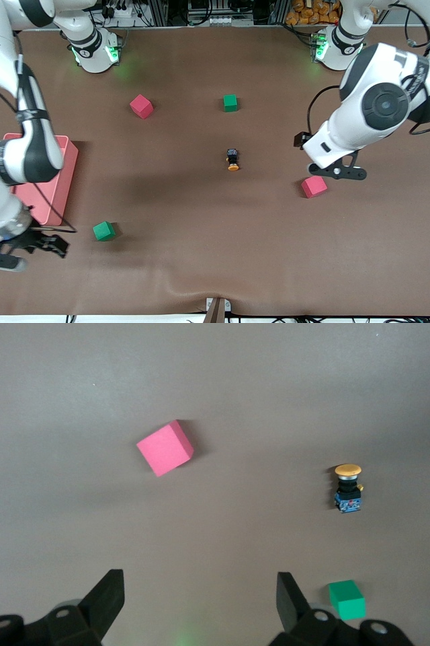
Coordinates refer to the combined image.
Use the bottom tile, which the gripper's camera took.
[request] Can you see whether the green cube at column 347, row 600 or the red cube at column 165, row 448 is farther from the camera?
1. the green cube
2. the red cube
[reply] 1.
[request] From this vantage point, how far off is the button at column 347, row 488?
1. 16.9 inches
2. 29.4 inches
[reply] 1.
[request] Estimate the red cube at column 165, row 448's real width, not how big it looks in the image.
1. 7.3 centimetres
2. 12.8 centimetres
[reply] 1.
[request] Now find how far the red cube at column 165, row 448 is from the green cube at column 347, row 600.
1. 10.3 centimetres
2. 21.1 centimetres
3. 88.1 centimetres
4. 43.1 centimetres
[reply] 4.
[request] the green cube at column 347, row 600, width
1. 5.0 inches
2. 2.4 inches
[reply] 2.
